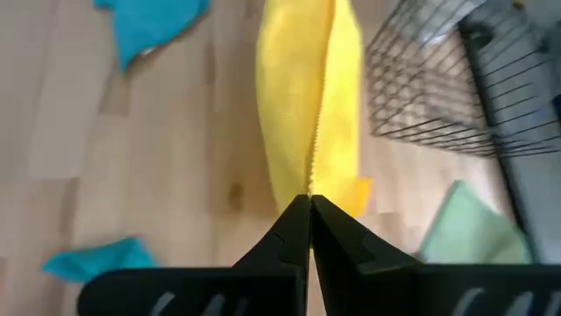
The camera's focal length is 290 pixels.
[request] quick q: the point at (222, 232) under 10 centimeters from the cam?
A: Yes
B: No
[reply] B
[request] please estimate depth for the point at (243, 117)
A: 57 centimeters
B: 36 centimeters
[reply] B
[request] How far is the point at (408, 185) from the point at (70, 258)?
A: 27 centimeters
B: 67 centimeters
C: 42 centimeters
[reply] C
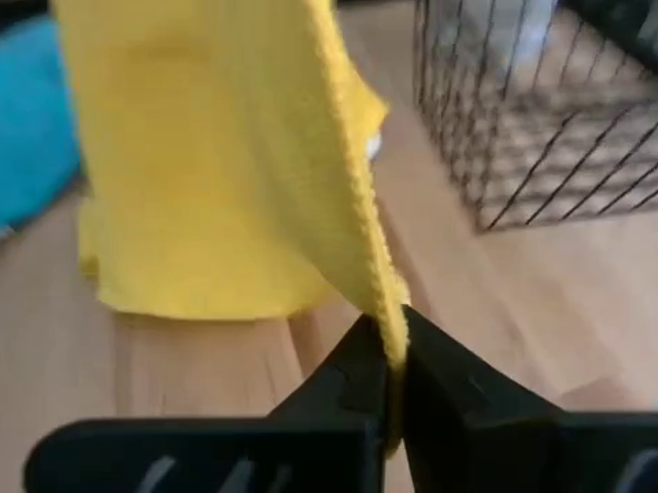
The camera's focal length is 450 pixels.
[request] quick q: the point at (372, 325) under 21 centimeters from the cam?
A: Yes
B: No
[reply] A
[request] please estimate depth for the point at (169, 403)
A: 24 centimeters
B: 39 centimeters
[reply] A
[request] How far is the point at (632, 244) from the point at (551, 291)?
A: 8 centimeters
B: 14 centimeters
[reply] A
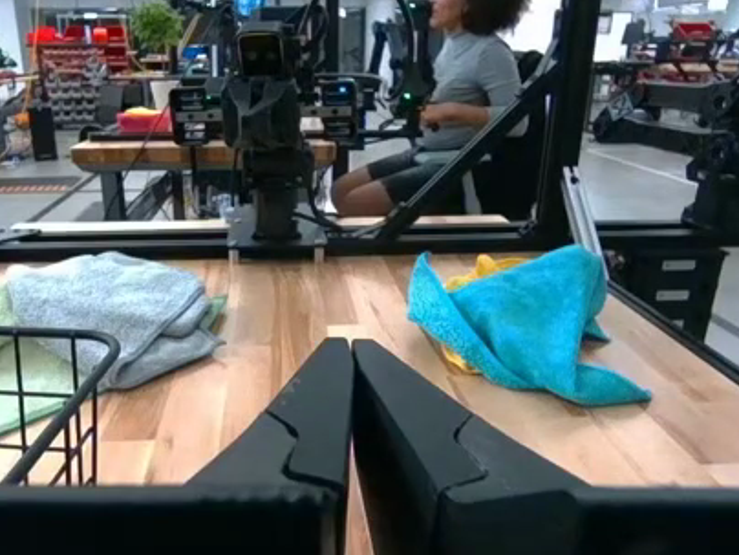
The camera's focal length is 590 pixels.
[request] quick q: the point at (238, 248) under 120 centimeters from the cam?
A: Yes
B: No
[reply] A
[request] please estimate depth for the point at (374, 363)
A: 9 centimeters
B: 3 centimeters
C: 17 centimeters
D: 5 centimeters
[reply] A
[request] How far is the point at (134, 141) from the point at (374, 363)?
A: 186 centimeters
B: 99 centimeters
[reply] A
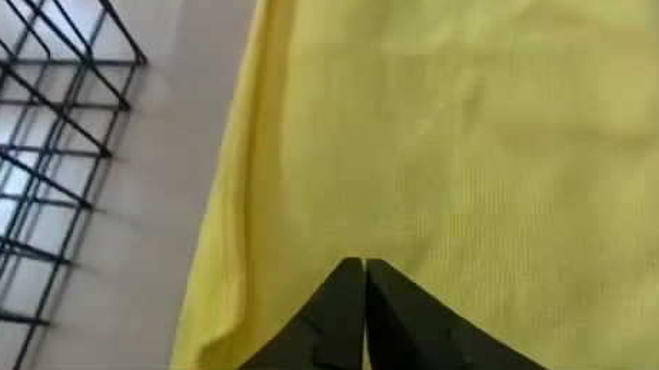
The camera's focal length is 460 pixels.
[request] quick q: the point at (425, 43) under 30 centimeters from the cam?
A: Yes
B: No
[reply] A
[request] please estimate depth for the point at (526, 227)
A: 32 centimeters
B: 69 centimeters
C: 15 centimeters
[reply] C
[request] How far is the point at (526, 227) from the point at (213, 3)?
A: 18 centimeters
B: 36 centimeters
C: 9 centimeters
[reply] A
